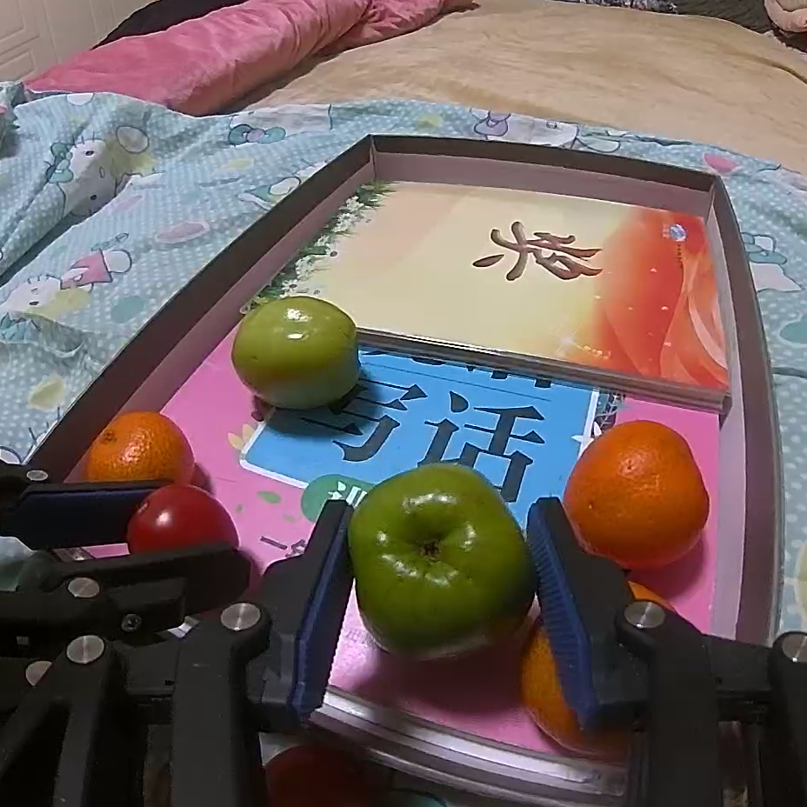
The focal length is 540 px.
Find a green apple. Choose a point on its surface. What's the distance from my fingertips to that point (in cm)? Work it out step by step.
Where the fingertips would meet: at (451, 523), depth ~ 12.9 cm
Green apple: at (440, 568), depth ~ 9.4 cm
Forward = object depth - fingertip depth = 9.4 - 12.9 = -3.5 cm
Right of the fingertips ~ -0.2 cm
Down from the fingertips ~ -0.1 cm
Total distance = sqrt(forward**2 + right**2 + down**2) = sqrt((-3.5)**2 + (-0.2)**2 + (-0.1)**2) = 3.5 cm
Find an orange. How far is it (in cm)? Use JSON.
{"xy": [636, 494], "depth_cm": 12.3}
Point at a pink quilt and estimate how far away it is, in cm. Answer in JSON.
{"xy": [314, 29], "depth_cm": 66.2}
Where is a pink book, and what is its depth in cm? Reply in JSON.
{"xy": [210, 394], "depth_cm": 20.3}
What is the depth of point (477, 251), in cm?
24.7
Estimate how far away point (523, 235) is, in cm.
25.7
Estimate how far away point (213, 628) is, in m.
0.073
